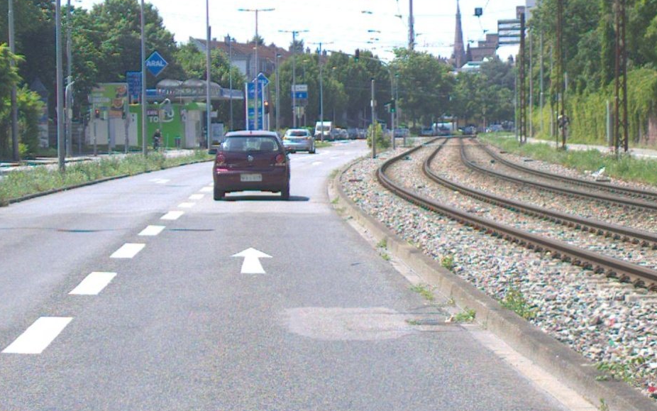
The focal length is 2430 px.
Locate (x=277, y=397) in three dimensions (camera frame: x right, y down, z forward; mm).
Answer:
(-293, 1086, 13861)

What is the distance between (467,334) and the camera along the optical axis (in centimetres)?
1825

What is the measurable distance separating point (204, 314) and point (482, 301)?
2307mm

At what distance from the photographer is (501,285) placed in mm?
22101

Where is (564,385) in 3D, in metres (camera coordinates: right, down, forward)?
(1.40, 1.06, 14.49)

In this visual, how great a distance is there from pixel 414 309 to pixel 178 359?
4.68m

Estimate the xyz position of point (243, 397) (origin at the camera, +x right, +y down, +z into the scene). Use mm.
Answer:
(-484, 1086, 13884)

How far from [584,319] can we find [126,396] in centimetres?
536

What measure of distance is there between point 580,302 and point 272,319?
248 centimetres

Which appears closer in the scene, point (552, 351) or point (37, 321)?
point (552, 351)

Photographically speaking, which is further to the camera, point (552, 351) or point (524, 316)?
point (524, 316)

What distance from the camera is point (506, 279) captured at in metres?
22.7

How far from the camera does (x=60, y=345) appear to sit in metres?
17.0

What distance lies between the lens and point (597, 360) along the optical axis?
14.9m

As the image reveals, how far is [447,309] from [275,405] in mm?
7147

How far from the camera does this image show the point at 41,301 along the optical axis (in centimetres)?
2080

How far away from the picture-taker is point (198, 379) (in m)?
15.0

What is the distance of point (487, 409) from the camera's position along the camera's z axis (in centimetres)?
1327

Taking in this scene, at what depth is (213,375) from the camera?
14949mm

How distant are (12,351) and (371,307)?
523cm
